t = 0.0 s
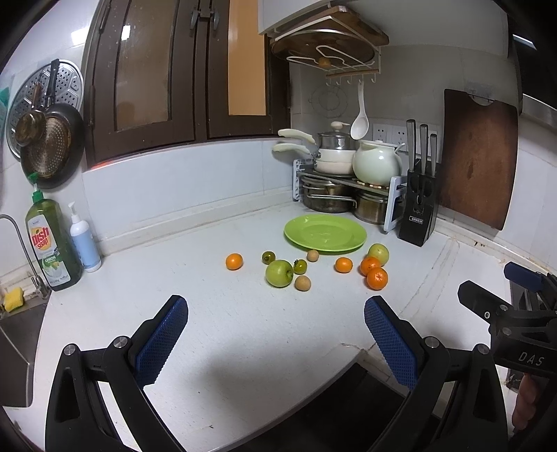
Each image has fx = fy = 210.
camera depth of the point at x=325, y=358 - 0.25 metres
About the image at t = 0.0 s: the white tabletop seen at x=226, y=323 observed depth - 0.31 metres
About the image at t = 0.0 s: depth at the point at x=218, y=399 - 0.19 metres
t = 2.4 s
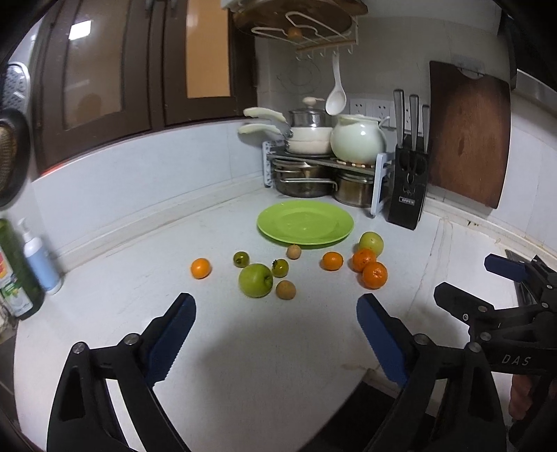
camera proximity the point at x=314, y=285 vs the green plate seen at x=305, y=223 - the point at x=314, y=285
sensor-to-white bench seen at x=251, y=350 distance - 0.23 metres
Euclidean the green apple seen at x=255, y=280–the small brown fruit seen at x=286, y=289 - 0.05 metres
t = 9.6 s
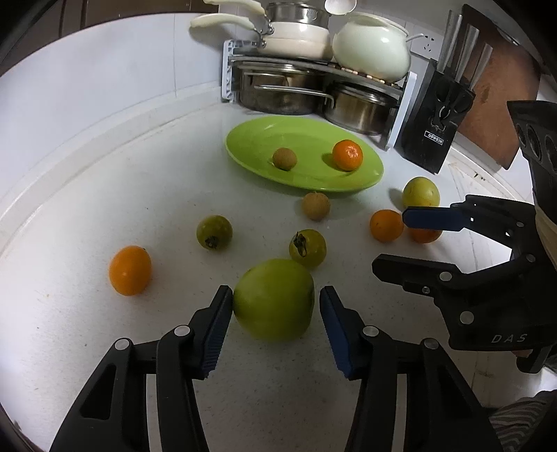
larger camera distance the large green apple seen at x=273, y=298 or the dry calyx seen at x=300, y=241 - the dry calyx
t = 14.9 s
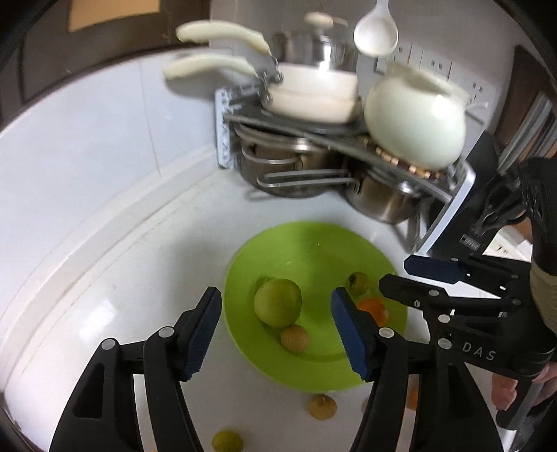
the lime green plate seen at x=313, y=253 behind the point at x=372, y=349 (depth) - 0.22 metres
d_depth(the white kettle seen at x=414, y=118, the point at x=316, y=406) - 0.03 metres
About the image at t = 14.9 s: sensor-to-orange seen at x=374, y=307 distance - 0.20 metres
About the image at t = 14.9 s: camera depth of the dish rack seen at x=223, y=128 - 0.33 metres
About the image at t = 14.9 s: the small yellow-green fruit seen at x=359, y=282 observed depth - 0.23 metres
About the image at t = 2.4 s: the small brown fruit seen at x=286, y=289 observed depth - 0.30 metres
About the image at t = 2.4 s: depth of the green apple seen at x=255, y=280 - 0.29 metres
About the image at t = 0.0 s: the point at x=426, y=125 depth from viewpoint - 0.36 metres
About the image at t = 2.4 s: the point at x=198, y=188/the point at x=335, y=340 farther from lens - the point at x=198, y=188
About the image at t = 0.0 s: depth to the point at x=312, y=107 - 0.72 metres
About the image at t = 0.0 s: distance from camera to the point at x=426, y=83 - 0.44 metres
